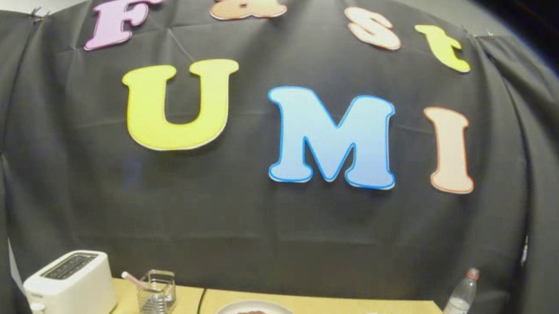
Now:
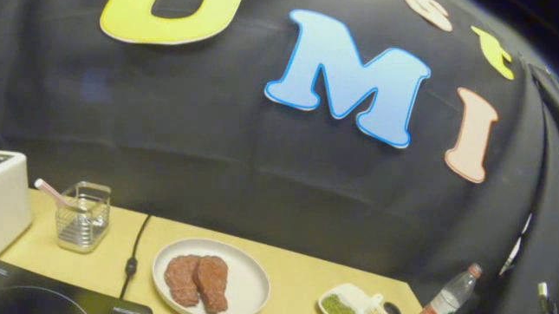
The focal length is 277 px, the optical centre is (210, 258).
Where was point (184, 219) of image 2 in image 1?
[231, 287]
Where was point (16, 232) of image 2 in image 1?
[108, 309]
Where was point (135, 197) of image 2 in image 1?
[192, 275]
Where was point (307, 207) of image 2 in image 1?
[326, 259]
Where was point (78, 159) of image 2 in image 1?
[142, 250]
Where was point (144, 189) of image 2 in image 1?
[197, 268]
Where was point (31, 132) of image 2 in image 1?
[101, 231]
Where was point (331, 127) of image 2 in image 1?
[328, 189]
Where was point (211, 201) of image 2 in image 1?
[250, 269]
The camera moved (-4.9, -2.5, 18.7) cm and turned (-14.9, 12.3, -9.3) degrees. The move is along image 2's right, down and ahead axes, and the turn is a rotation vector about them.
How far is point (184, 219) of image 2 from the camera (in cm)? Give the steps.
Match in image 1: (231, 287)
Lens distortion: too large to triangulate
Estimated depth ≈ 68.0 cm
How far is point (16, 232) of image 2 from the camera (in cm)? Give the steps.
Match in image 1: (108, 309)
Lens distortion: too large to triangulate
Estimated depth ≈ 45.1 cm
